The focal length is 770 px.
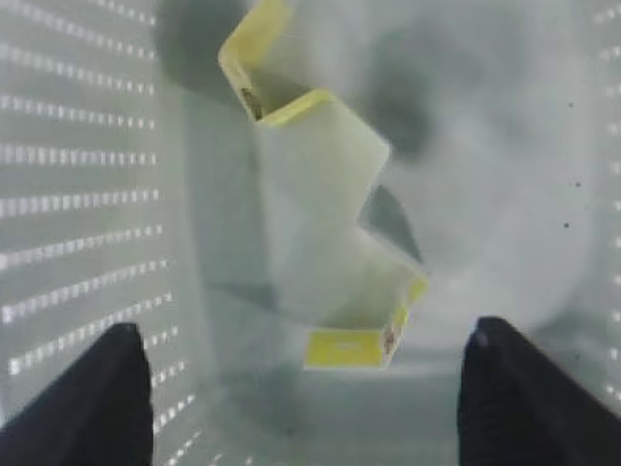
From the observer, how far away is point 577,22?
21.8 centimetres

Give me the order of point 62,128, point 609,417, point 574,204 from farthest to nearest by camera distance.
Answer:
1. point 574,204
2. point 62,128
3. point 609,417

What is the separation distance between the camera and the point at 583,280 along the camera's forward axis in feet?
0.734

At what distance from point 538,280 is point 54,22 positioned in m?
0.150

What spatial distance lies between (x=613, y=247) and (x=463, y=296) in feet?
0.145

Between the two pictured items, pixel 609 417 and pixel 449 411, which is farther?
pixel 449 411

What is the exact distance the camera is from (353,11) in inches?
9.03

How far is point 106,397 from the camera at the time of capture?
0.096 meters

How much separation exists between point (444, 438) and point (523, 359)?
0.471 ft

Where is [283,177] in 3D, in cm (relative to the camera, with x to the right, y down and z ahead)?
(-0.8, -1.7, 23.6)

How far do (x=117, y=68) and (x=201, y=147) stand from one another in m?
0.036

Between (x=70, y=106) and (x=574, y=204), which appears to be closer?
(x=70, y=106)

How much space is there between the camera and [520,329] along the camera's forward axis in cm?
23.2

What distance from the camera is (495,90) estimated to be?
0.226 meters

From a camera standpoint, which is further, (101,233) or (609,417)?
(101,233)

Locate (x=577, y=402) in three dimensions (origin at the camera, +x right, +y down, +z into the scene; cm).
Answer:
(3.1, 2.0, 9.3)

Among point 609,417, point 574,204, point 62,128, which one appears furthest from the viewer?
point 574,204

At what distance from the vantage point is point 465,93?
8.94 inches

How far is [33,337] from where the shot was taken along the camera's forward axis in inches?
6.94

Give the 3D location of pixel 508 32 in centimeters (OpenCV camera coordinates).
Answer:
(5.8, -5.9, 22.4)

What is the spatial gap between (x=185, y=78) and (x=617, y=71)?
125mm

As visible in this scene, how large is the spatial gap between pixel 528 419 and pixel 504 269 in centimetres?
14.4

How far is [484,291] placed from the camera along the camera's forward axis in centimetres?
23.2
